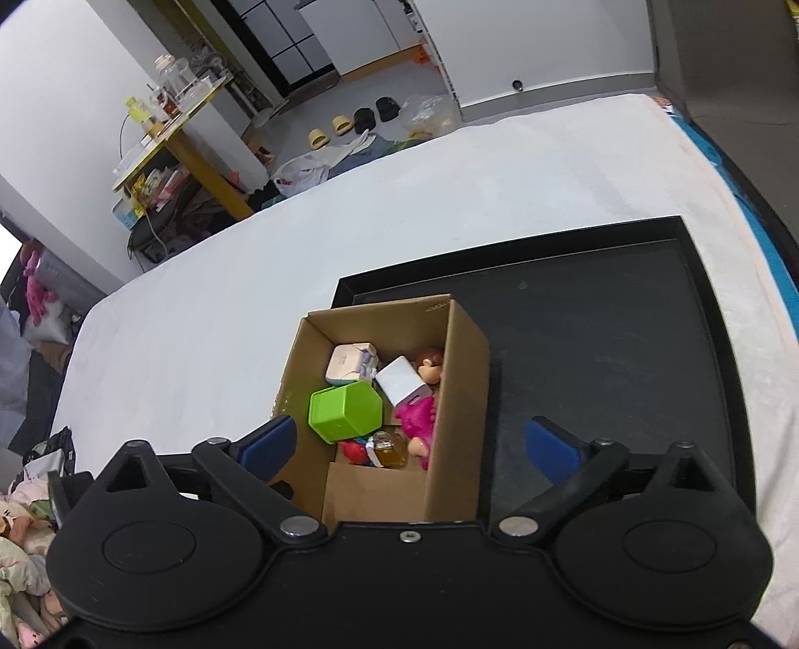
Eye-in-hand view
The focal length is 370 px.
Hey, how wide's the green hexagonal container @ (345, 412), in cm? 4.5
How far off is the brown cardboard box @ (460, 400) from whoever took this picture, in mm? 251
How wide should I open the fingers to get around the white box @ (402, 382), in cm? 3.5
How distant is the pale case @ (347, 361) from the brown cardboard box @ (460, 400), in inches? 5.2
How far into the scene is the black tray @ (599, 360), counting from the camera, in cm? 30.0
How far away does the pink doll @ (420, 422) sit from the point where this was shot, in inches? 11.7
